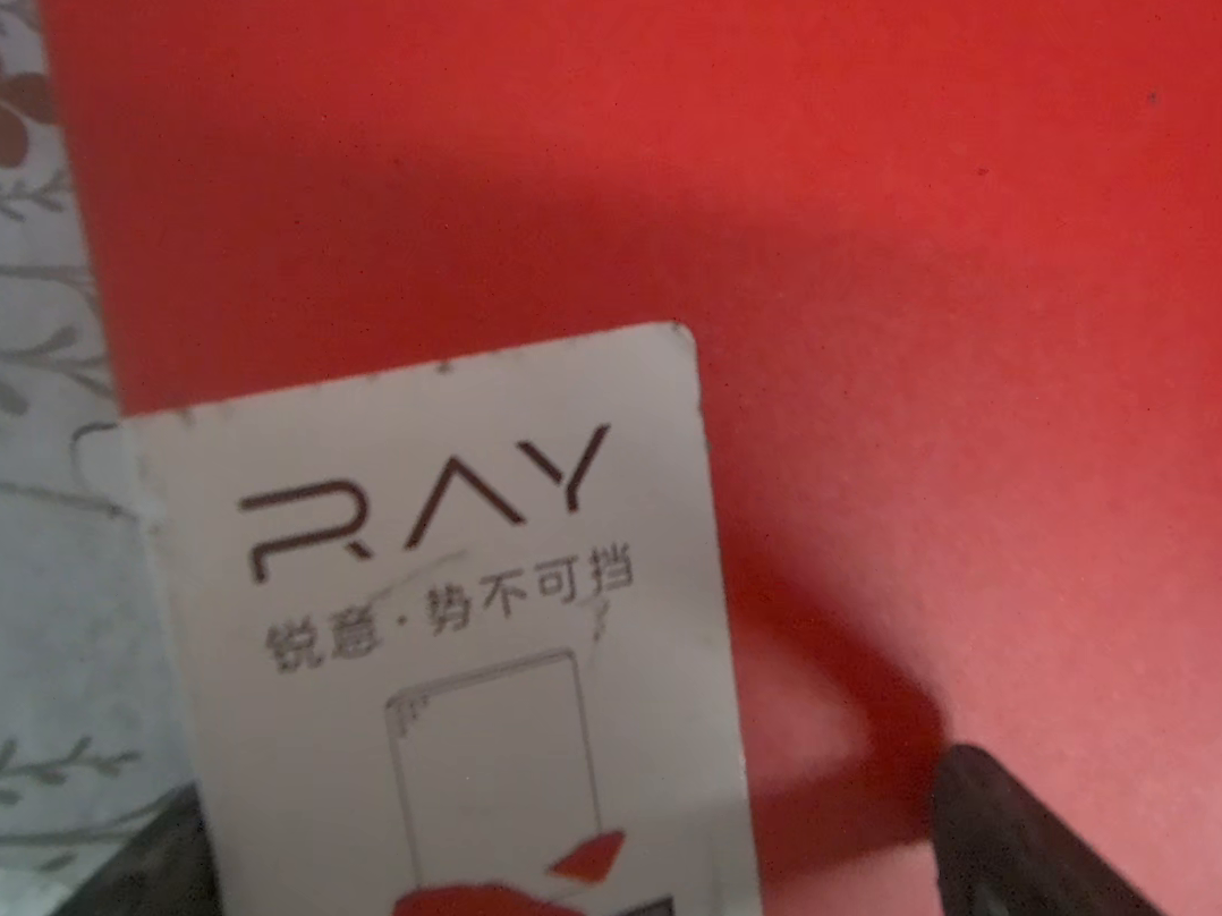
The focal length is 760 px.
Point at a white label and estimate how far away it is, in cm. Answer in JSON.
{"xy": [438, 551], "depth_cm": 7.8}
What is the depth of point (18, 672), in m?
0.090
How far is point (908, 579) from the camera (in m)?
0.090
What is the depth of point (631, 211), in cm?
8.0
